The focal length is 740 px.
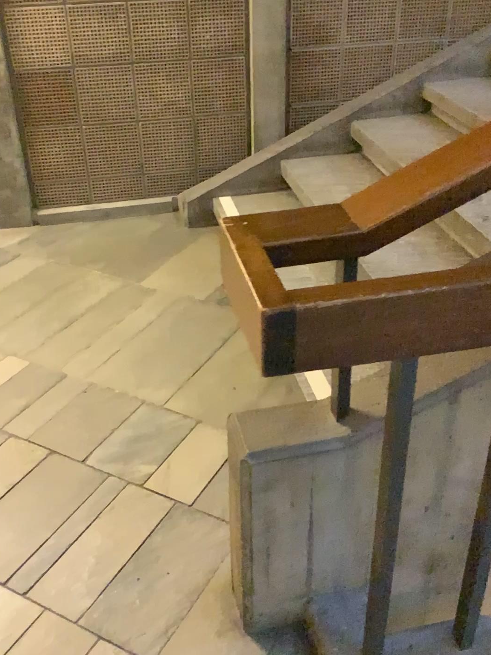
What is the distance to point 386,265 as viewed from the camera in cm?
238

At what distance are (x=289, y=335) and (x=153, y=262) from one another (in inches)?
85.2

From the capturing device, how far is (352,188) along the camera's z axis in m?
3.01

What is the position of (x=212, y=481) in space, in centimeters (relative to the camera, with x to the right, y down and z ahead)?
(-9, 41, 202)

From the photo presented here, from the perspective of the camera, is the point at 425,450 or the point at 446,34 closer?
the point at 425,450

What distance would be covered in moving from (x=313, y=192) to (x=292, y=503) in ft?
6.12

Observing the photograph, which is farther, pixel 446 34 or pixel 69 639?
pixel 446 34

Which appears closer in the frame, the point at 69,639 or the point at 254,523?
the point at 254,523

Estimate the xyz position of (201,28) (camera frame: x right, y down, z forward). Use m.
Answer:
(-0.19, -1.30, 3.14)

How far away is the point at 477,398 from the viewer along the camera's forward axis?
1401 mm

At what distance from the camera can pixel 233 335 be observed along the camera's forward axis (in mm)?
2577

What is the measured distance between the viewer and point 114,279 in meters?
2.99

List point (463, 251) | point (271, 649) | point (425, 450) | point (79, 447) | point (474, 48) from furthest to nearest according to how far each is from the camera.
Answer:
point (474, 48)
point (463, 251)
point (79, 447)
point (271, 649)
point (425, 450)

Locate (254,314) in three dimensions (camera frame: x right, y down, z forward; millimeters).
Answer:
(12, -18, 1027)

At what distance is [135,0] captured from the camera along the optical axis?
3026 millimetres

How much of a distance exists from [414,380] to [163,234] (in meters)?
2.15

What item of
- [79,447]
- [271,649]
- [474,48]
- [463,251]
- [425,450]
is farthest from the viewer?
[474,48]

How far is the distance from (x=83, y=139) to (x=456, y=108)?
5.40ft

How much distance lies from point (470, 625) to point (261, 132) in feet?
8.04

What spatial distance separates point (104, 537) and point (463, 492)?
88cm

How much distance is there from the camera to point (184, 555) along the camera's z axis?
1.81 metres

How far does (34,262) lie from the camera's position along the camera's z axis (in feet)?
10.3

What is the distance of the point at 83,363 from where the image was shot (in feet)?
8.19
